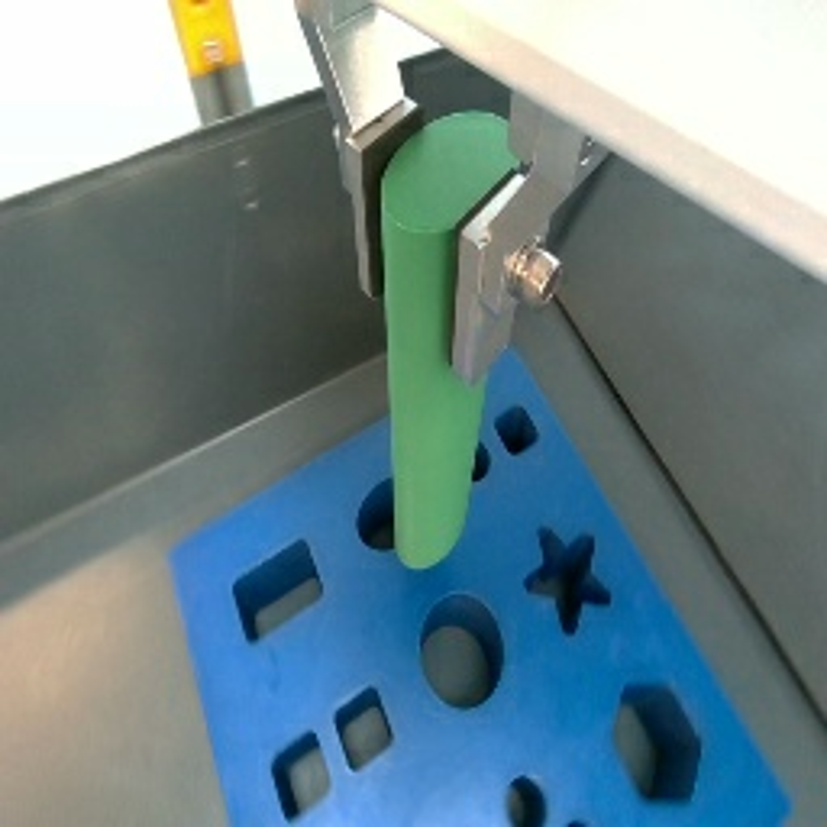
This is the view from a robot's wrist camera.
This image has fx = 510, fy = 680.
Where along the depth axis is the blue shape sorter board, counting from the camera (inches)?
9.8 in
